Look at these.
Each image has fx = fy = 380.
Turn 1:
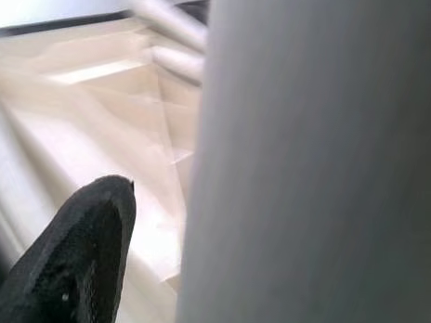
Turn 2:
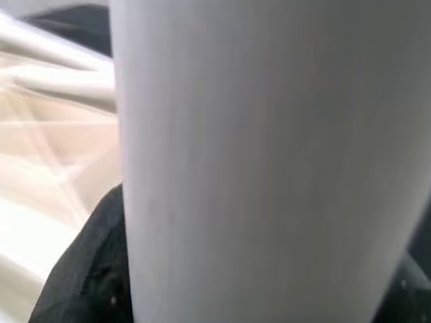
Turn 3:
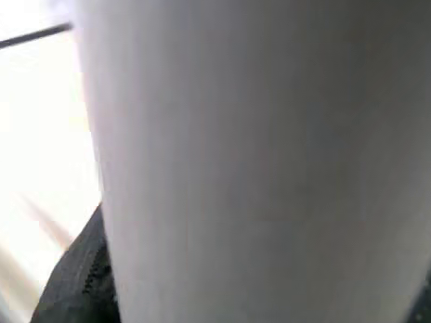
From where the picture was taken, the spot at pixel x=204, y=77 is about 4.3 cm away.
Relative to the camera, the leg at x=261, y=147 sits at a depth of 4.6 cm.
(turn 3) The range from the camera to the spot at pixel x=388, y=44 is 4.1 cm.
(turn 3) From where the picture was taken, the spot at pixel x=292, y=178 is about 4.8 cm away.
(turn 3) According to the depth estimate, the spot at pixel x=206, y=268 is 5.5 cm from the camera.
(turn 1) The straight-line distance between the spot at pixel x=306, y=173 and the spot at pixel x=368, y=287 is 2.5 cm.
